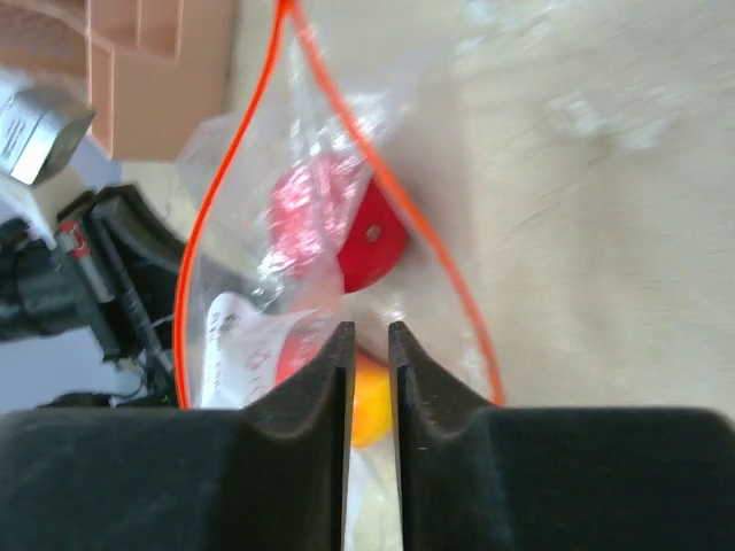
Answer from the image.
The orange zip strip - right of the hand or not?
no
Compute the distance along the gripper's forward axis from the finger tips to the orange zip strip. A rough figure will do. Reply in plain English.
Looking down the gripper's axis, the fingertips are behind the orange zip strip by 7 in.
